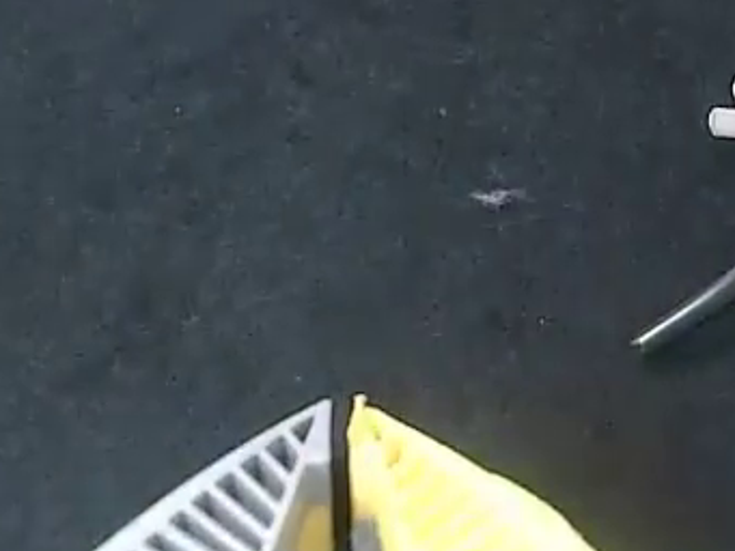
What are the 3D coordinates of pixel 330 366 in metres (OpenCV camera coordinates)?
(-0.007, 0.018, 0.188)

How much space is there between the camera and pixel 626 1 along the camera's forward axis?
208 mm

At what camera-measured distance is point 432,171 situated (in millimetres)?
199

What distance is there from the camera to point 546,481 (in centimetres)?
17.7

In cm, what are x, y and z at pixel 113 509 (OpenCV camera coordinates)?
(-4.7, 4.3, 18.4)

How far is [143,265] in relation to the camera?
7.85 inches

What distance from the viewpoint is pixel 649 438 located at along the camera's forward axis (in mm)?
177

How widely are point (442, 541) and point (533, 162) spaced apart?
0.374 ft

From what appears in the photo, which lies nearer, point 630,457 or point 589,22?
point 630,457

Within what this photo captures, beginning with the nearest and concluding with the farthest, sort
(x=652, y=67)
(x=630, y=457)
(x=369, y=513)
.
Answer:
(x=369, y=513) < (x=630, y=457) < (x=652, y=67)

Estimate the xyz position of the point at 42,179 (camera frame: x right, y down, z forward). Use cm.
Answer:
(-6.9, -2.0, 20.8)

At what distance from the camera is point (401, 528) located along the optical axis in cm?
10.1

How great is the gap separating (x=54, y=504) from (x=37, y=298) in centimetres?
4.2

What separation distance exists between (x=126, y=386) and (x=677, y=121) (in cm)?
12.2

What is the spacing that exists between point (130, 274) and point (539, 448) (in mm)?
88

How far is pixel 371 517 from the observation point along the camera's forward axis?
109 mm

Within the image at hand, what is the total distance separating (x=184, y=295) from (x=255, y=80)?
0.163 feet

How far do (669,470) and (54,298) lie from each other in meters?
0.123

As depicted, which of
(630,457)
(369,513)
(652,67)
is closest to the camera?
(369,513)

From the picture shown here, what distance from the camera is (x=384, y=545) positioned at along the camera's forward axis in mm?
103

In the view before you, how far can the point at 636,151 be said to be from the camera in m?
0.196

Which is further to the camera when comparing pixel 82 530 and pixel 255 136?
pixel 255 136

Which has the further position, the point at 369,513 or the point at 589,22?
the point at 589,22
